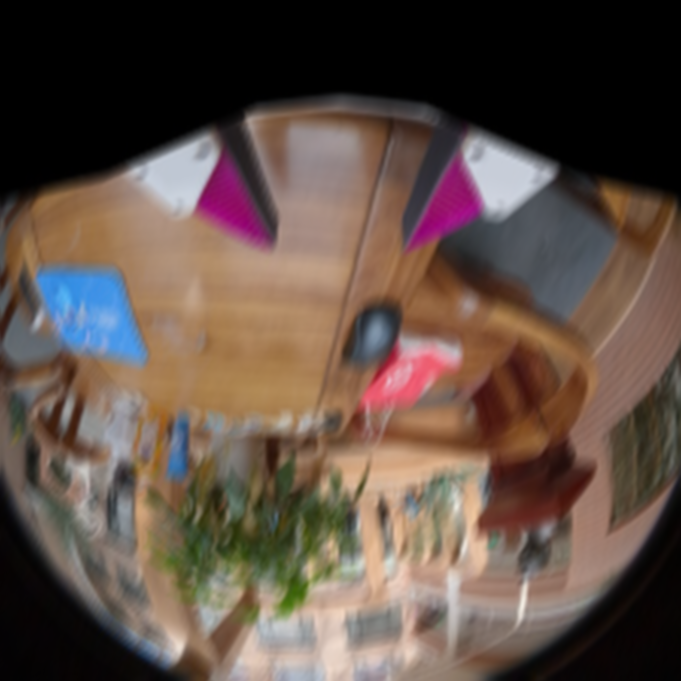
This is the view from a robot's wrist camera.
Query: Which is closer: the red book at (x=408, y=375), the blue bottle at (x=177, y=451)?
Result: The blue bottle.
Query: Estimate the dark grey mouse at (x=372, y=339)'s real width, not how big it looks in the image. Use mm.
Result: I'd estimate 60 mm.
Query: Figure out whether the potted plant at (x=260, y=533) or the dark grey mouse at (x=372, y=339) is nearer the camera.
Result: Looks like the dark grey mouse.
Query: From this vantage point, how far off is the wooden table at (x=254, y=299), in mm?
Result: It's roughly 308 mm from the lens.
